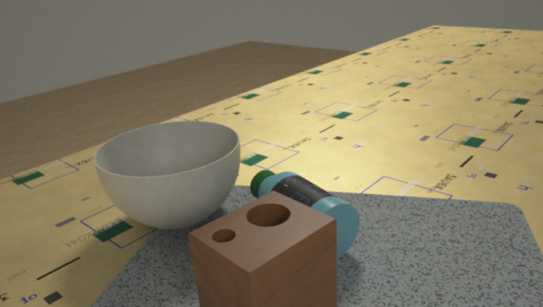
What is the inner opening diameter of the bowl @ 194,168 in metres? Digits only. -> 0.131
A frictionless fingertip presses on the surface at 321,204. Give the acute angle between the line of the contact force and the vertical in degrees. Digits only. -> 16
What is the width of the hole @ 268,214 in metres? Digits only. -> 0.028
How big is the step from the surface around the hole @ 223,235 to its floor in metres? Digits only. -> 0.007
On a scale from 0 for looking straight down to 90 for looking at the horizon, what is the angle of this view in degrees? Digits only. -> 66
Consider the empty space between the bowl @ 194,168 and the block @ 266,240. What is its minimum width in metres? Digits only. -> 0.084
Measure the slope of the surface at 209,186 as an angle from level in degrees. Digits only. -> 83
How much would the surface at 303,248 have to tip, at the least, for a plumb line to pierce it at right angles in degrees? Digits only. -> 90
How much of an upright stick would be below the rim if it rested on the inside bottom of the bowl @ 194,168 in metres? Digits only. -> 0.064
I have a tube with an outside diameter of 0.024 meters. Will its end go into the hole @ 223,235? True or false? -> false
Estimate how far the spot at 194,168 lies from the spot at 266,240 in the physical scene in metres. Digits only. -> 0.248
